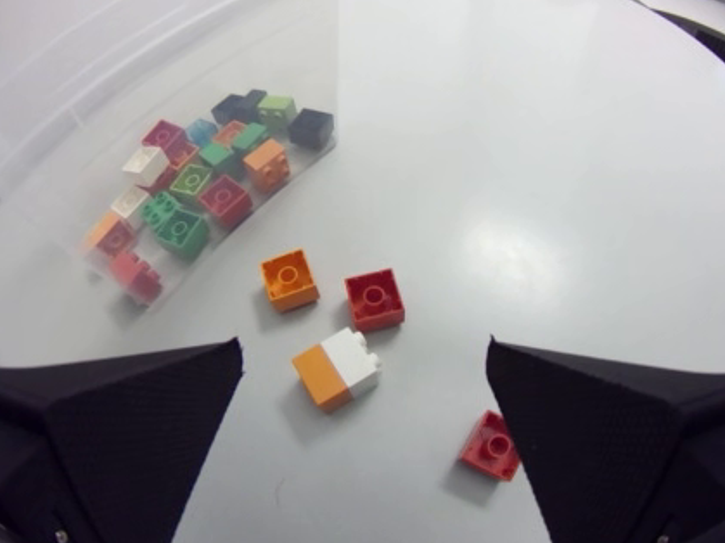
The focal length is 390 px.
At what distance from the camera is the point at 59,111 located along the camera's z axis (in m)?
0.127

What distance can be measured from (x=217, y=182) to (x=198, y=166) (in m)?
0.025

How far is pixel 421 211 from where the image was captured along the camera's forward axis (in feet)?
0.988

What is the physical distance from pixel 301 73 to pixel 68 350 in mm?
298

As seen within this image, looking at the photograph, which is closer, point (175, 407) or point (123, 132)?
point (175, 407)

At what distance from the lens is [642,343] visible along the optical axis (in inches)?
8.96

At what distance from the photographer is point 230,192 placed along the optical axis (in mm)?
276

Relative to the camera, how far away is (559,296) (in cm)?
25.4

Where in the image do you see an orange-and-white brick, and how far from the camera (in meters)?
(336, 370), 0.213 meters

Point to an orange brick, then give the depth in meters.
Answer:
(288,279), 0.266 meters

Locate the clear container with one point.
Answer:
(32, 95)

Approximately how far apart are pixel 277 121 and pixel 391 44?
0.276m

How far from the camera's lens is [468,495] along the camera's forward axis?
0.645 ft

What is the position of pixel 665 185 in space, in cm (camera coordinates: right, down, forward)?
(29.9, -8.0, 29.6)

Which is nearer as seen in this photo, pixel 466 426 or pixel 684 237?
pixel 466 426

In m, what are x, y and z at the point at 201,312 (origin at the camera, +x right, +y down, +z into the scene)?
(-0.119, 0.031, 0.273)

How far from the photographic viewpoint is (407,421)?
0.224 metres

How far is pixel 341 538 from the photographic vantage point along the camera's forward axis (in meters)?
0.190

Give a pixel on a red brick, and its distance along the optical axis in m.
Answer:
[374, 296], 0.252 m

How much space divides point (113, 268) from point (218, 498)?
163 mm

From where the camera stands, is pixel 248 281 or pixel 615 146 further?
pixel 615 146
